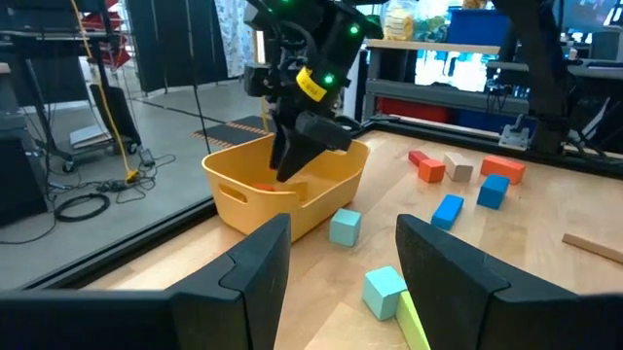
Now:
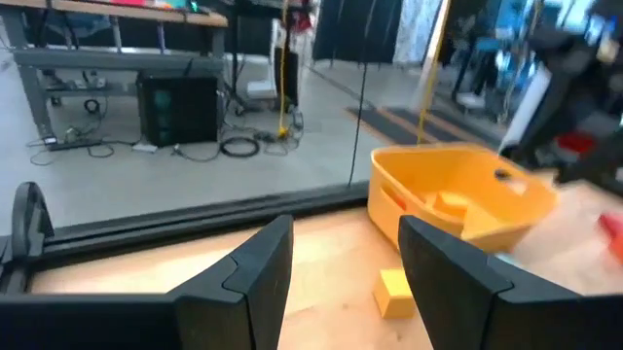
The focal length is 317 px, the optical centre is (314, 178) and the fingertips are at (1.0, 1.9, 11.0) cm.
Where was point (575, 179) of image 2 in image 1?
[367, 131]
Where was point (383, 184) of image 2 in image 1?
[220, 185]
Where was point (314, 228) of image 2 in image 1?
[179, 248]
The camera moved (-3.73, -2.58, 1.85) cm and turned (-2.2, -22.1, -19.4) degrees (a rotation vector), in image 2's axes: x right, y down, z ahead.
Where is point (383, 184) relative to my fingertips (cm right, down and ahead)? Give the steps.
Same point in image 1: (220, 185)
Lens distortion: small
Without the rotation = (220, 185) rotated by (2.2, 22.1, 19.4) degrees = (348, 163)
Parallax in x = 348 − 383 = -35 px
Pixels from centre = 348 − 314 = 34 px
Depth = (focal length × move right − pixels from centre × move ahead) / parallax = (317 × (-3.73) − 34 × 1.85) / (-35) = (-1182.41 − 62.9) / (-35) = -1245.31 / (-35) = 35.6 cm
Right of the camera = (x − centre x) × depth / focal length = (383 − 314) × 35.6 / 317 = 7.7 cm
Down from the camera = (y − centre y) × depth / focal length = (184 − 178) × 35.6 / 317 = 0.7 cm
From the fingertips = (right, down, depth) − fingertips = (7.7, 0.7, 35.6) − (1.0, 1.9, 11.0) = (6.7, -1.2, 24.6) cm
Would closing now pinch that exact spot? no
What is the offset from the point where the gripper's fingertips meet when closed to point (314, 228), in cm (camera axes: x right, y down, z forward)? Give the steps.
Same point in image 1: (179, 248)
Lens distortion: too large to triangulate
Estimated depth ≈ 37.3 cm
Right of the camera ≈ 0.1 cm
Down from the camera ≈ 6.0 cm
From the fingertips = (right, down, depth) − fingertips = (0.1, 6.0, 37.3) − (1.0, 1.9, 11.0) = (-0.9, 4.1, 26.3) cm
Would closing now pinch that exact spot? no
